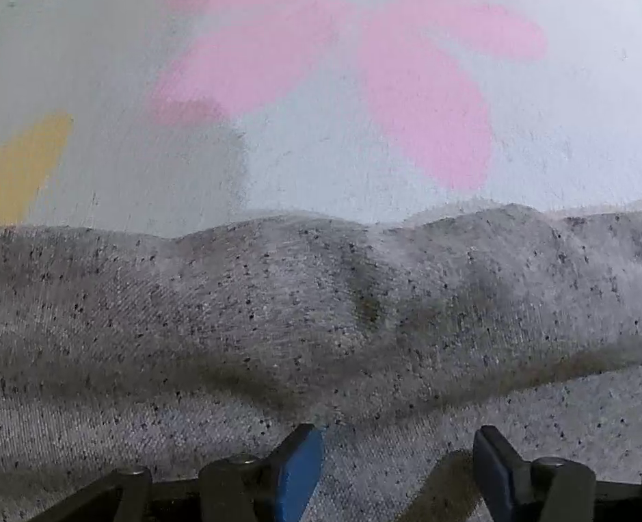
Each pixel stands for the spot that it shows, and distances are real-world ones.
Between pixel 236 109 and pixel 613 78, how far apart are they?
0.26 meters

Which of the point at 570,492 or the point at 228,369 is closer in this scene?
the point at 570,492

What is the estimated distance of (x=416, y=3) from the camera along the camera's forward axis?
310 mm

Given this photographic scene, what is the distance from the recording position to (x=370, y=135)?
234 mm

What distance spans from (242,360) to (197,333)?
0.01 meters

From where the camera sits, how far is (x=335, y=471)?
13.7 centimetres

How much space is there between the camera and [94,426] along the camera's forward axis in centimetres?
13.7

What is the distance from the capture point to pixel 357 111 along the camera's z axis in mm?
242

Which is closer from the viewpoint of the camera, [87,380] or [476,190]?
[87,380]

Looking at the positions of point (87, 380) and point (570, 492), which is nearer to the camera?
point (570, 492)

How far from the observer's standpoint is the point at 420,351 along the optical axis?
0.489 feet

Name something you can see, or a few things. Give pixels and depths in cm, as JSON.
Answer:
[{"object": "bed cover", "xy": [327, 79], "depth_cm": 25.2}]

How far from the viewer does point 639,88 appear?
312 mm

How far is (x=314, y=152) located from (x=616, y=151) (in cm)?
17.7

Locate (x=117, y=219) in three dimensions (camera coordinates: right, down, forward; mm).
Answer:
(-79, -17, 192)

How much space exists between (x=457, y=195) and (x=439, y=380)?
10.1cm

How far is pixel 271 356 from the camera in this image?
0.475ft

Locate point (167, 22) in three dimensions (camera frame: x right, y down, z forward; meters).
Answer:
(-0.090, -0.136, 0.266)
